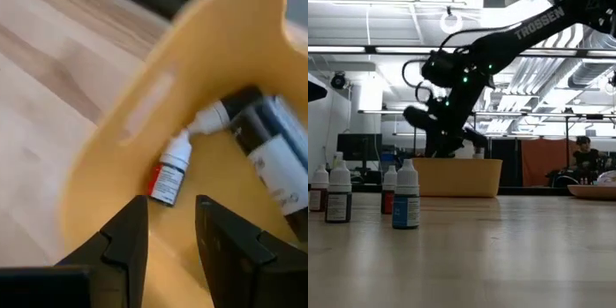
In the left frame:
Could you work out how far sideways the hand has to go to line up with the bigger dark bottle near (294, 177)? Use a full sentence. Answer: Relative to the jaws, the side-to-side position of the bigger dark bottle near (294, 177) is 6.2 cm to the right.
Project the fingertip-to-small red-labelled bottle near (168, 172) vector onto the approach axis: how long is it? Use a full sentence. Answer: Depth-wise, along the approach, the small red-labelled bottle near (168, 172) lies in front of the fingers by 5.7 cm.
